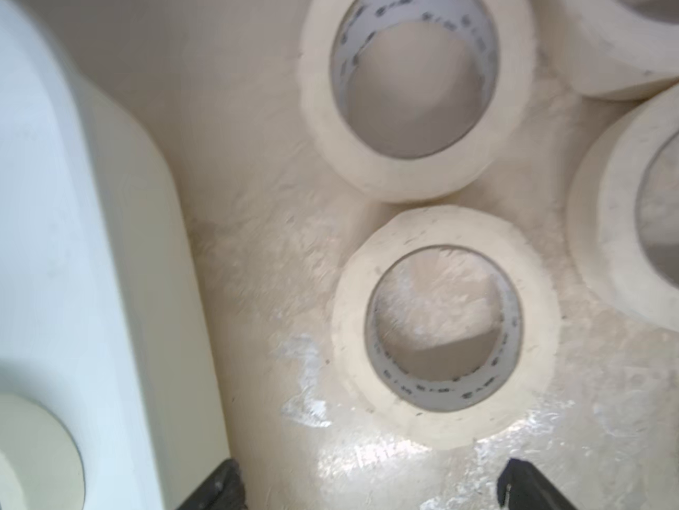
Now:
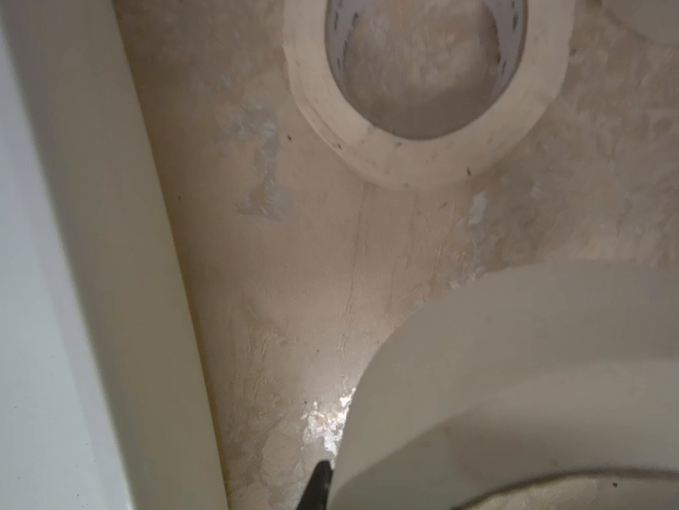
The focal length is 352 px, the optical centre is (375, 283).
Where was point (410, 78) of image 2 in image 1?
[429, 325]
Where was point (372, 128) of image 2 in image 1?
[398, 401]
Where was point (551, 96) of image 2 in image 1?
[541, 391]
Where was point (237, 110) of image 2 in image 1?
[286, 336]
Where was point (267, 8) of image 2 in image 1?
[315, 262]
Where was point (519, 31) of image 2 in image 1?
[517, 338]
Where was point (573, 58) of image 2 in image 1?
[563, 322]
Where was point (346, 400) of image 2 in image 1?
out of view
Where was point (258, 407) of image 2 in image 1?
out of view
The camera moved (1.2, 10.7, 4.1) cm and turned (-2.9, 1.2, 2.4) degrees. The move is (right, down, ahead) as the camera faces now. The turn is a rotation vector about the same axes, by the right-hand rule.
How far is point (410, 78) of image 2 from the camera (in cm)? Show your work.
Match in image 1: (429, 325)
Lens distortion: small, but non-square pixels can throw off triangulation
Depth by eye ~ 17.7 cm
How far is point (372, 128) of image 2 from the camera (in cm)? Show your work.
Match in image 1: (398, 401)
Lens distortion: small, but non-square pixels can throw off triangulation
Depth by eye ~ 14.7 cm
